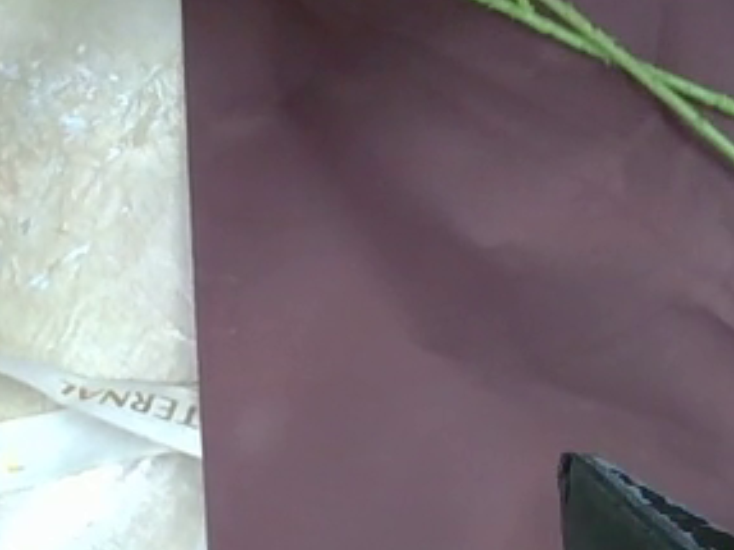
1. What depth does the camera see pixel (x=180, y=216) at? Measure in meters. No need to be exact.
approximately 0.36 meters
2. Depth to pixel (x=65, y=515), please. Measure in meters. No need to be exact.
approximately 0.35 meters
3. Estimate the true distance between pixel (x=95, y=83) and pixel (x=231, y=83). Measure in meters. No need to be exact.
approximately 0.05 meters
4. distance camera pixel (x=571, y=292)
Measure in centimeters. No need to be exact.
approximately 37 centimeters
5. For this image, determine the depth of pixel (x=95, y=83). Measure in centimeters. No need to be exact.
approximately 36 centimeters
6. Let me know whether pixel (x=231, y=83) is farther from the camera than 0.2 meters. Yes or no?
yes
